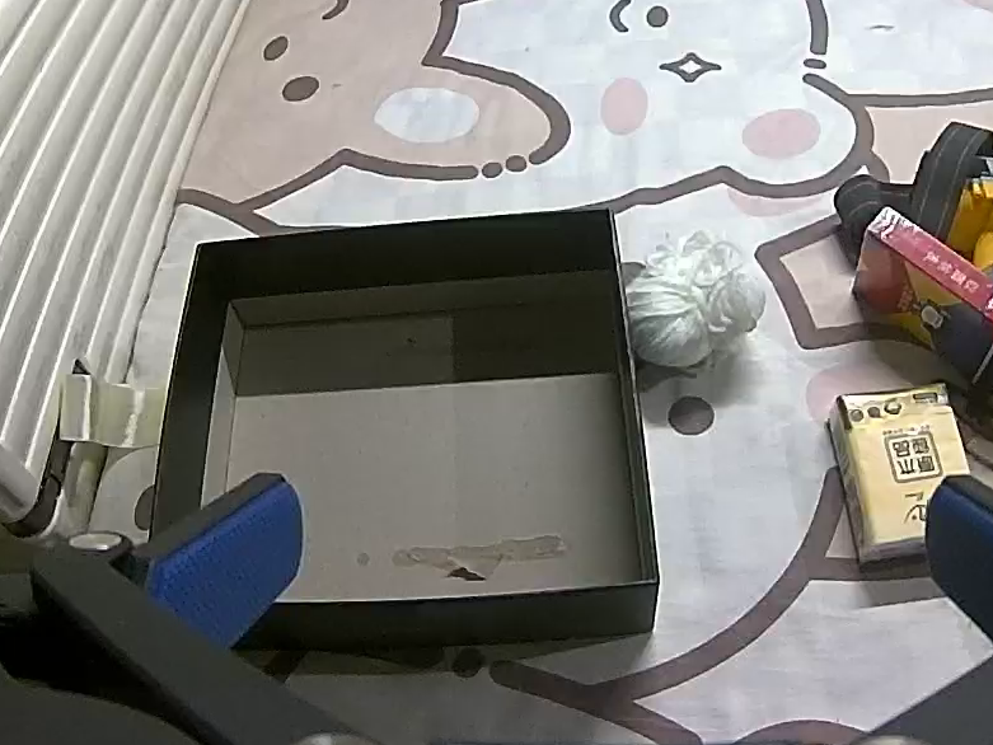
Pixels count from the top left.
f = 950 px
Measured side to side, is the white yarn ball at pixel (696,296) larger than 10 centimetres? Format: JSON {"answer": false}
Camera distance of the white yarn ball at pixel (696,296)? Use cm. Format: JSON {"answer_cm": 43.4}
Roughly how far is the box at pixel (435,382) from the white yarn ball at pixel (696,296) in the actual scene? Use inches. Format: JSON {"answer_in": 5.2}
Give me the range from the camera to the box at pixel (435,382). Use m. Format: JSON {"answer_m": 0.452}
